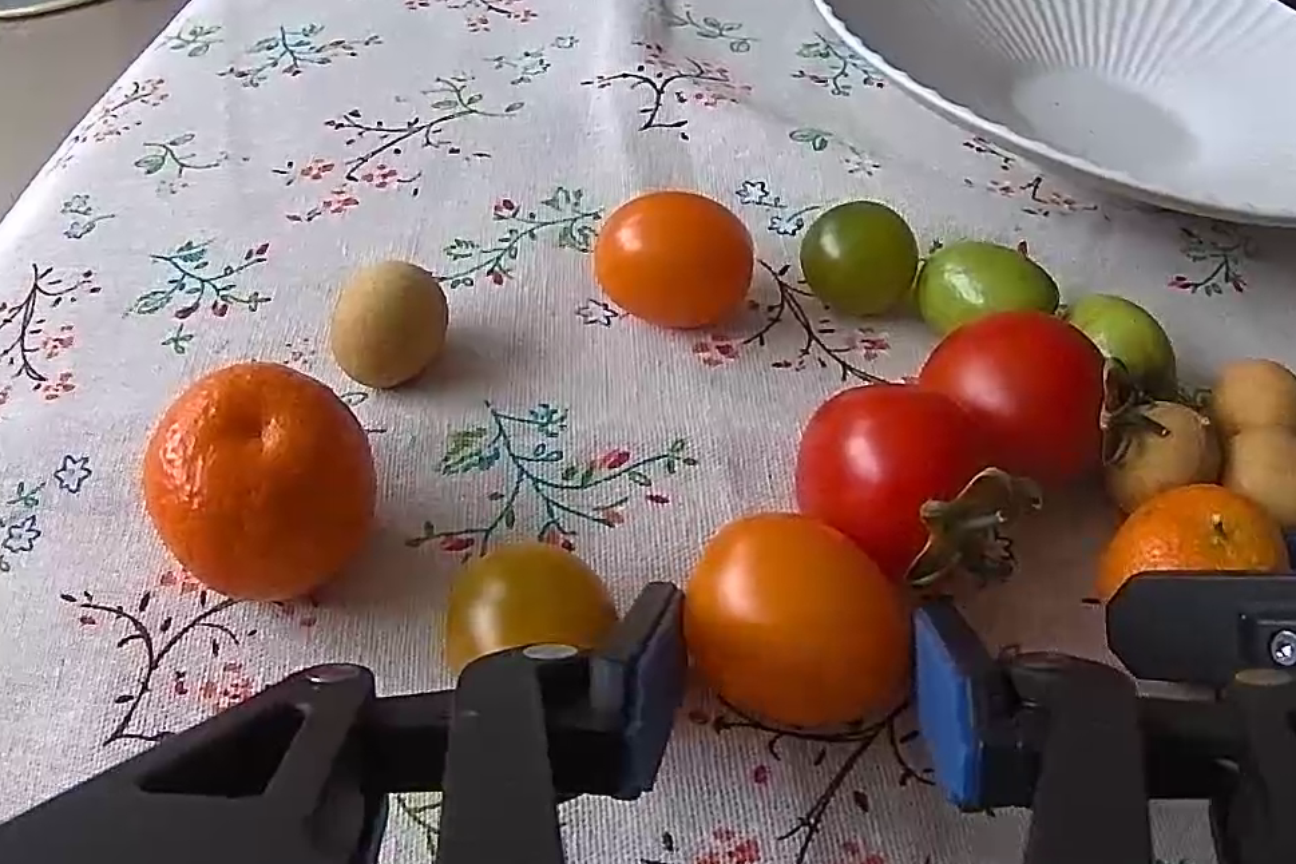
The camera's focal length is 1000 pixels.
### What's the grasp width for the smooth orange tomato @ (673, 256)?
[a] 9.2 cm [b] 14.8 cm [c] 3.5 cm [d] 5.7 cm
[c] 3.5 cm

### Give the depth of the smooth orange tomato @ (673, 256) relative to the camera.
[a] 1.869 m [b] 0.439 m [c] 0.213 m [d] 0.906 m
[c] 0.213 m

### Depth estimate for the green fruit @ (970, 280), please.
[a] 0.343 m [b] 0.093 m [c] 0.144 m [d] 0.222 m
[d] 0.222 m

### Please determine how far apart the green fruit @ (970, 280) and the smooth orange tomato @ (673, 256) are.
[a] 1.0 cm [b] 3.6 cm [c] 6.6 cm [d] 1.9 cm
[c] 6.6 cm

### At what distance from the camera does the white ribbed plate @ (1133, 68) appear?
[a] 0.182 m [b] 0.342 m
[b] 0.342 m

